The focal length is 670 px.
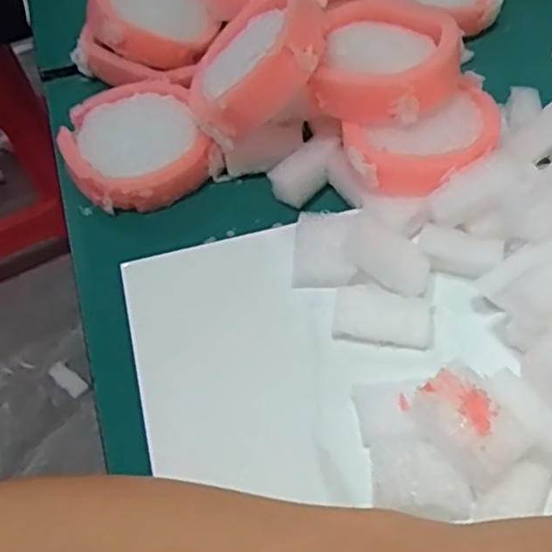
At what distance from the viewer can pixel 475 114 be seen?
407 mm

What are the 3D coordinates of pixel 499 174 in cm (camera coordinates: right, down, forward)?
(12.6, -5.7, 36.6)

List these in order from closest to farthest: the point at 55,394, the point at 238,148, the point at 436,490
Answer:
the point at 436,490
the point at 238,148
the point at 55,394

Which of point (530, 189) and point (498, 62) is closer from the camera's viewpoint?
point (530, 189)

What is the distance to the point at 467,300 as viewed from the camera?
0.386 m

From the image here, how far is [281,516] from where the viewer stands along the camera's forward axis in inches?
10.80

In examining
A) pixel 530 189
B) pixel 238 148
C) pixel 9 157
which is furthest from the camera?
pixel 9 157

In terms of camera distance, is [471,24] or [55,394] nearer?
[471,24]

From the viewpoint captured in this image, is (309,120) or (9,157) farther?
(9,157)

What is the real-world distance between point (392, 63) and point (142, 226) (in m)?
0.188

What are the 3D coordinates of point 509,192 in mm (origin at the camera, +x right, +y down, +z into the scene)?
(129, -46, 359)

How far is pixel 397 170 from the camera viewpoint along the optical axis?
387mm

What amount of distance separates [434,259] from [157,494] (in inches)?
7.69

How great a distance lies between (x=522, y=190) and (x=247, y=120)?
0.169 m

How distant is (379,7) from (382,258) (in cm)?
19.0

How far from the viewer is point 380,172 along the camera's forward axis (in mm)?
388

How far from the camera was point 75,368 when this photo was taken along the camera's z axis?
1222 mm

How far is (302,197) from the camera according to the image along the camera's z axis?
439 mm

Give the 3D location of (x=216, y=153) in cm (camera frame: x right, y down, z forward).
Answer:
(-4.0, -8.2, 44.7)

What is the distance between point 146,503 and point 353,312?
5.79 inches

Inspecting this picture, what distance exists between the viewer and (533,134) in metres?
0.392

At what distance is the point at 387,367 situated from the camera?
1.194 ft

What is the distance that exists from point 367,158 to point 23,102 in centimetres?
85.7
